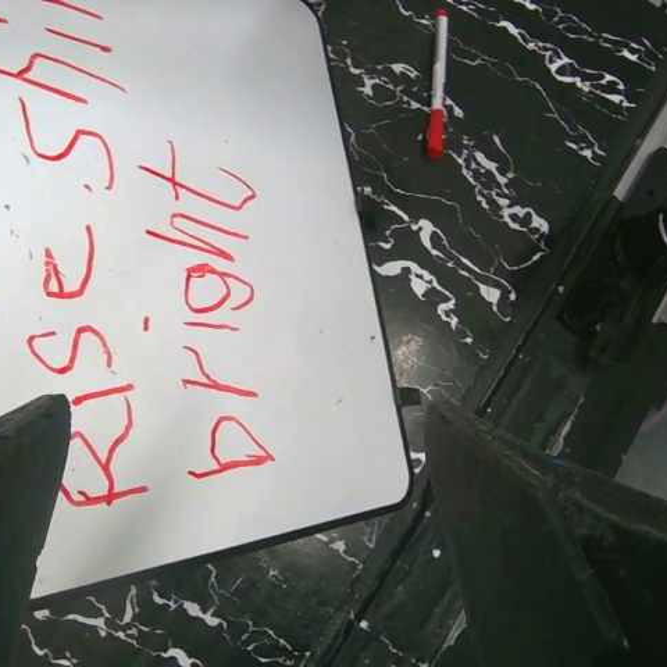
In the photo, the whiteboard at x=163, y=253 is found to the left of the gripper.
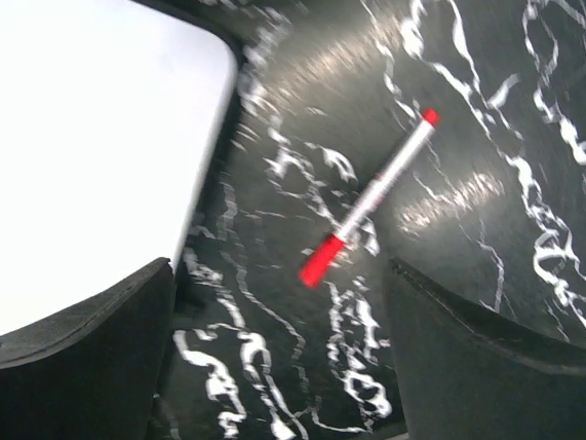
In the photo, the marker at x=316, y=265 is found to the right of the gripper.
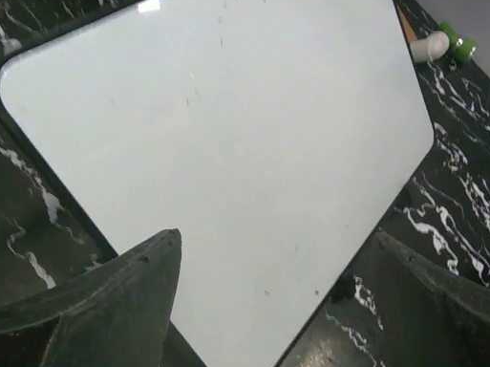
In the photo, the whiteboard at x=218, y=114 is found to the left of the gripper.
